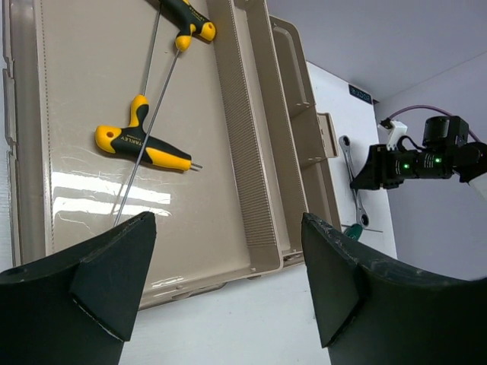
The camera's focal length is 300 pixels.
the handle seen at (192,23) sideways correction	Left: 41 mm
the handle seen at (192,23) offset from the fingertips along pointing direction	225 mm
